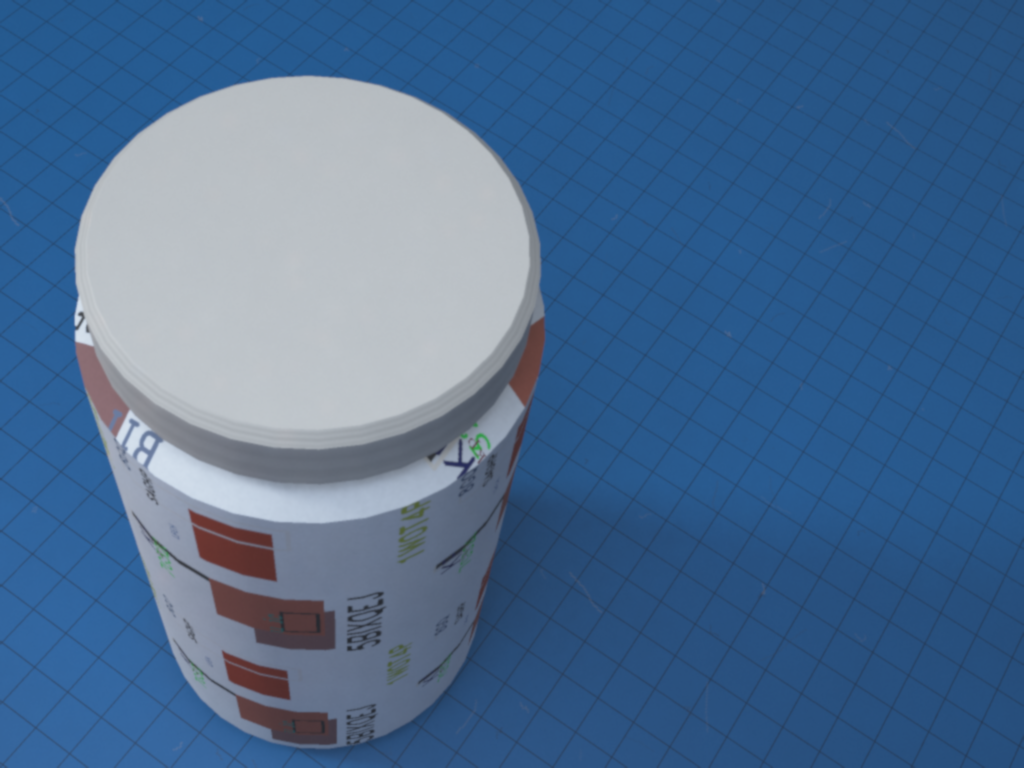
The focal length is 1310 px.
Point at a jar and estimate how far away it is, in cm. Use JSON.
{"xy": [312, 391], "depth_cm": 18.5}
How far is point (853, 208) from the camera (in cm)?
41.3
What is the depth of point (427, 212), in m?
0.204
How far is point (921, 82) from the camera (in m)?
0.445
